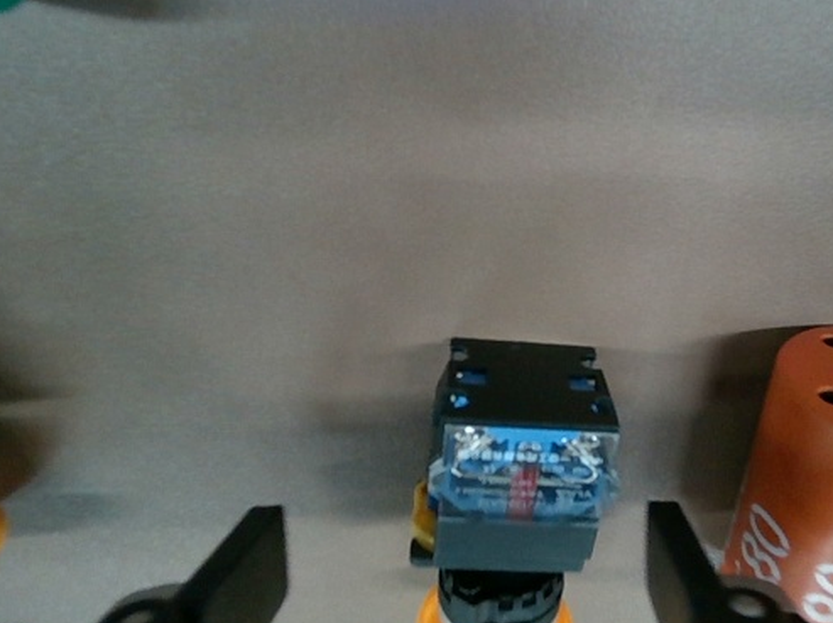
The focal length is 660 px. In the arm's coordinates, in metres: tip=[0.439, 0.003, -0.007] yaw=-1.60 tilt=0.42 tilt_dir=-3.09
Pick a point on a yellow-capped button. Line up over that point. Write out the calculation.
Yellow-capped button: at (522, 478)
Spot straight below the gripper: (469, 521)
Gap right in the image ≈ 0.013 m
Gap up in the image ≈ 0.039 m
Image right, in the arm's axes = (cos(yaw), sin(yaw)) = (cos(-1.60), sin(-1.60)) = (-0.029, -1.000)
Image up, in the arm's axes = (-sin(yaw), cos(yaw)) = (1.000, -0.029)
Move = gap right * image right + gap up * image up = 0.013 * (-0.029, -1.000) + 0.039 * (1.000, -0.029) = (0.039, -0.014) m
New position = tip + move = (0.439, 0.003) + (0.039, -0.014) = (0.478, -0.011) m
Distance to move = sqrt(0.039^2 + (-0.014)^2) = 0.041 m
Lined up to begin with (within 0.02 m)? 0.041 >= 0.02, so no
